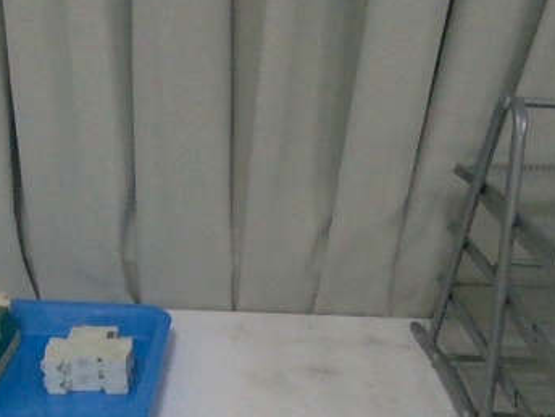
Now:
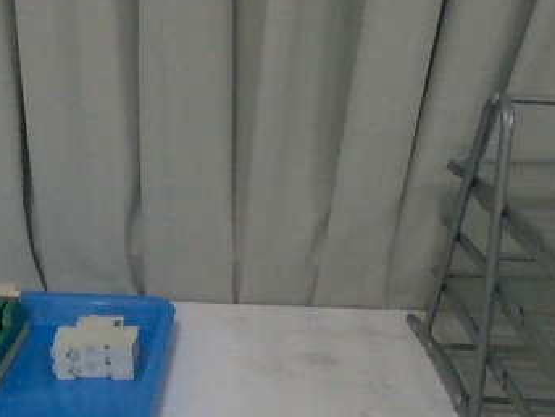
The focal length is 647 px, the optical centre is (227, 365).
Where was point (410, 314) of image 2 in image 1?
[414, 322]
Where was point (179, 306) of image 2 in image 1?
[176, 314]
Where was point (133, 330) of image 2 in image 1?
[127, 341]
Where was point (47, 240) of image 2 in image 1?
[38, 246]
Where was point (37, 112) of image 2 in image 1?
[27, 114]
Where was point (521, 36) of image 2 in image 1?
[532, 35]
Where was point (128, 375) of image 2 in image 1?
[122, 389]
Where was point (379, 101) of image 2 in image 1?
[384, 103]
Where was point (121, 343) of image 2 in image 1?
[115, 355]
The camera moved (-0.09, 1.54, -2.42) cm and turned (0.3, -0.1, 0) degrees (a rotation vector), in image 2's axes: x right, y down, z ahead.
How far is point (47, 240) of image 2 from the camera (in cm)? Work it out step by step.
In image 1: (38, 246)
Lens distortion: small
Corrected for the turn = (38, 246) rotated by (-0.3, 0.1, 0) degrees = (39, 250)
Shift in y = 250 - 240 = 10 px
Pixels from centre = 250 - 365 = -115 px
Depth = (focal length * move down - pixels from centre * move ahead) / shift = (647 * 1.54 - (-115) * (-2.42)) / 10 = (996.38 - 278.3) / 10 = 718.08 / 10 = 71.8 cm
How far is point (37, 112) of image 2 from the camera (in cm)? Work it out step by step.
In image 1: (27, 114)
Lens distortion: small
Corrected for the turn = (27, 114) rotated by (-0.3, 0.1, 0) degrees = (29, 118)
Shift in x = 29 - 37 = -8 px, too small to triangulate
Depth ~ 63.1 cm
